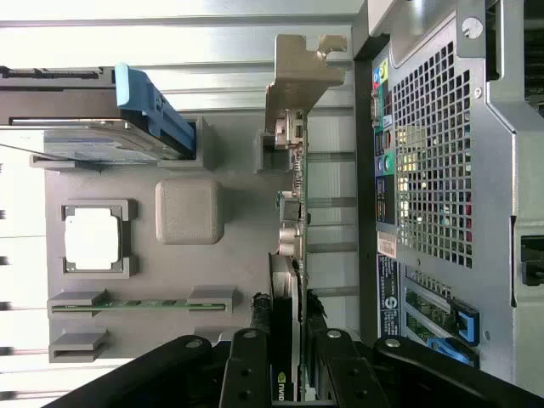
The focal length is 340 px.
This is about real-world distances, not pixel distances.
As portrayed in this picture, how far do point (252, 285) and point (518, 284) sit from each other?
0.499 feet

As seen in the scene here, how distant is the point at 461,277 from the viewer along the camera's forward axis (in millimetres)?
161

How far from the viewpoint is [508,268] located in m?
0.131

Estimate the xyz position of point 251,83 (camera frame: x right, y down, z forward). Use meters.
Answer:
(-0.014, -0.085, 0.229)

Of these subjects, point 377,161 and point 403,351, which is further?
point 377,161

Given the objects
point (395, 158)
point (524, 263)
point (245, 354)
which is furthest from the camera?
point (395, 158)

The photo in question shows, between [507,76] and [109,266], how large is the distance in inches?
9.25

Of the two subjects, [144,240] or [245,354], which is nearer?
[245,354]

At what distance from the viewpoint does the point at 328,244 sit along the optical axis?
0.772 feet

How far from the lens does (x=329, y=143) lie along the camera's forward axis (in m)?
0.233

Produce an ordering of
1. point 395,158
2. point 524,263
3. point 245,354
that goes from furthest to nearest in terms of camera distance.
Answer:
point 395,158 → point 524,263 → point 245,354

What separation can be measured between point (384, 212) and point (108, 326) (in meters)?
0.202

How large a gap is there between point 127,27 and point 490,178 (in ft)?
0.773

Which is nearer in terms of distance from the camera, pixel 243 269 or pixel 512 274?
pixel 512 274

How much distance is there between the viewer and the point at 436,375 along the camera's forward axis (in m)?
0.086

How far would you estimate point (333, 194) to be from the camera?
234 mm

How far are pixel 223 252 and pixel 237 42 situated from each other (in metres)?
0.144

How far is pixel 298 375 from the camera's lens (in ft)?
0.426

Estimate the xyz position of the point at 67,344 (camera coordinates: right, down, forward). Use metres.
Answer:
(-0.131, 0.088, 0.214)

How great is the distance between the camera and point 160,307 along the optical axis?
0.737 feet

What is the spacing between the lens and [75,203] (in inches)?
8.48

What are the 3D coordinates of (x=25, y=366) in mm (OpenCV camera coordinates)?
(-166, 107, 223)

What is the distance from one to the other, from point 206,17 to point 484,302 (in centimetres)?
23.4
